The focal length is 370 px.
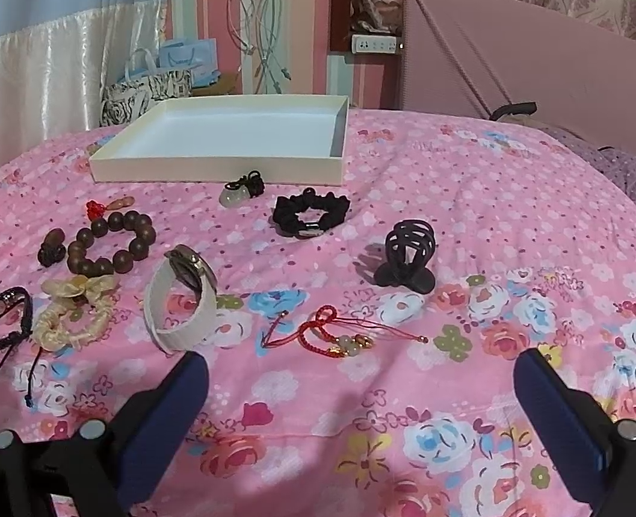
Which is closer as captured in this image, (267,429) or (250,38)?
(267,429)

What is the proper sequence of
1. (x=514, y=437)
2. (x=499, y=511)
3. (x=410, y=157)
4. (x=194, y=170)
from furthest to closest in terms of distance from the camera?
(x=410, y=157)
(x=194, y=170)
(x=514, y=437)
(x=499, y=511)

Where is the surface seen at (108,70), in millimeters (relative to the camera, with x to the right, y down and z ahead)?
(-545, -460, 742)

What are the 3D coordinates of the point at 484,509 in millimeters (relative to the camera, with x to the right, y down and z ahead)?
(82, 133, 146)

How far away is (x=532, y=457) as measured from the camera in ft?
0.539

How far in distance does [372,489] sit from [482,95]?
3.912 ft

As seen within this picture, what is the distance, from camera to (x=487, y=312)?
0.828 feet

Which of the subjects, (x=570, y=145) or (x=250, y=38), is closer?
(x=570, y=145)

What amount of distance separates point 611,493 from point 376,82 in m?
1.301

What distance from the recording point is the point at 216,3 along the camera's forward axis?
38.44 inches

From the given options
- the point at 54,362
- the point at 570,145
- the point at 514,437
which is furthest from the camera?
the point at 570,145

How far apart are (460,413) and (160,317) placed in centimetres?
21.0

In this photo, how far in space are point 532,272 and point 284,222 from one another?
0.224 meters

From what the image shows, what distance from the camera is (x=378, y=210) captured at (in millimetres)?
358

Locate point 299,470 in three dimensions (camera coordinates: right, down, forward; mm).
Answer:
(-12, 109, 170)

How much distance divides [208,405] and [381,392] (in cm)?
10.2

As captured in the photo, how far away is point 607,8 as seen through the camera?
0.854 metres

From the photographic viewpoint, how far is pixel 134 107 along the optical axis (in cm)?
75.2

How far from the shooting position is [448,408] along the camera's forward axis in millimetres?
195

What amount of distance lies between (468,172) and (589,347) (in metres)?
0.270

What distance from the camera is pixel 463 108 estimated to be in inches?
41.61

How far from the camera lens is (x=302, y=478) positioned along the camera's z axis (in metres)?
0.167

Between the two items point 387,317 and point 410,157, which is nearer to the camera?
point 387,317
